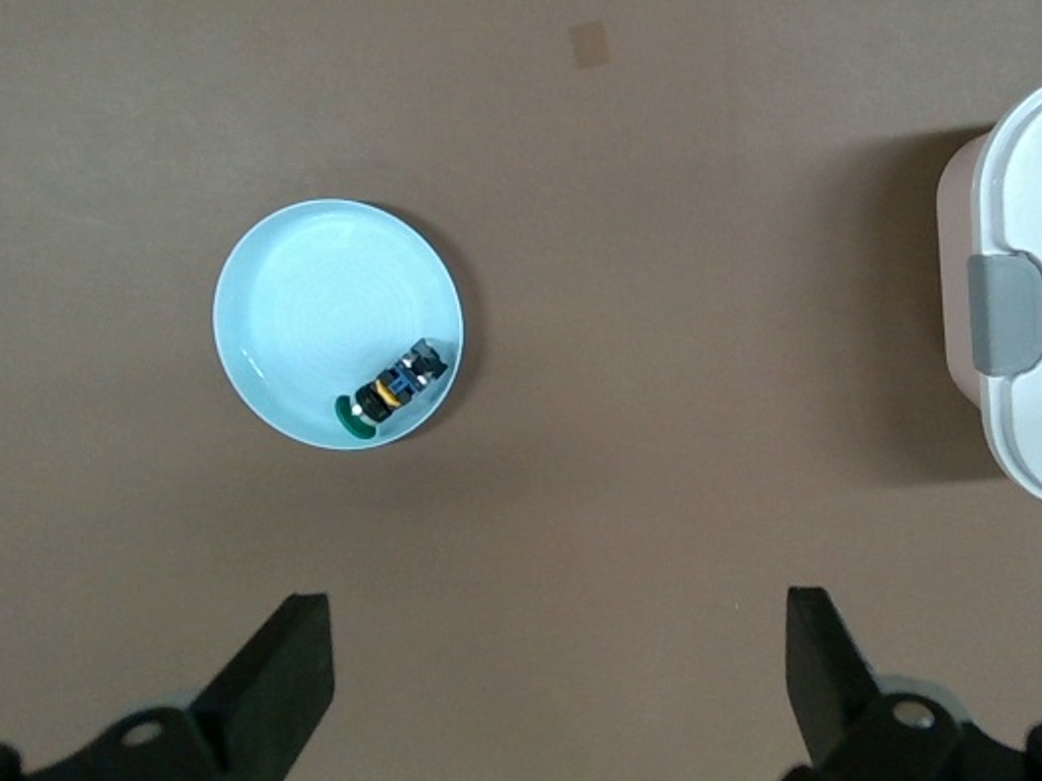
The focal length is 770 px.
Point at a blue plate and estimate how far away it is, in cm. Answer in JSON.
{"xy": [331, 289], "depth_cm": 57.2}
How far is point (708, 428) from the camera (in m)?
0.577
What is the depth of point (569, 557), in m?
0.598
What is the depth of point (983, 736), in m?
0.107
